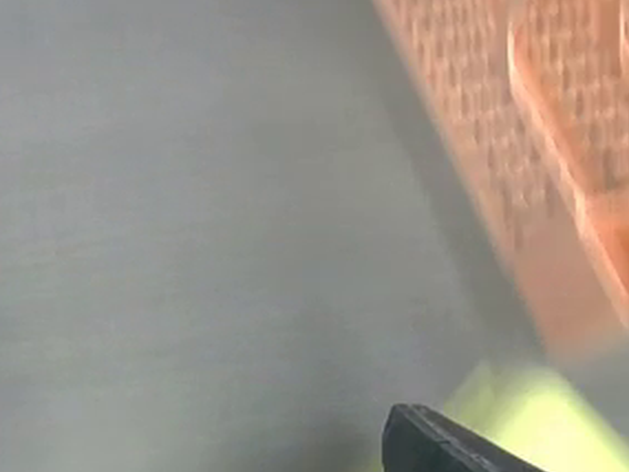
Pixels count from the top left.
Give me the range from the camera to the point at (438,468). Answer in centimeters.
roughly 12.5 centimeters
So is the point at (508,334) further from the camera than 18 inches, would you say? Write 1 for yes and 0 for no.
1
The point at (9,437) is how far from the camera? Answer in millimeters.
roughly 474 millimeters
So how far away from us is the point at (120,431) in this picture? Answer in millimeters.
roughly 492 millimeters
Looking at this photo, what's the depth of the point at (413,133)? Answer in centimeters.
roughly 62.0 centimeters
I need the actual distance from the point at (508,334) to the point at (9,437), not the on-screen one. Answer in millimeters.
roughly 318 millimeters
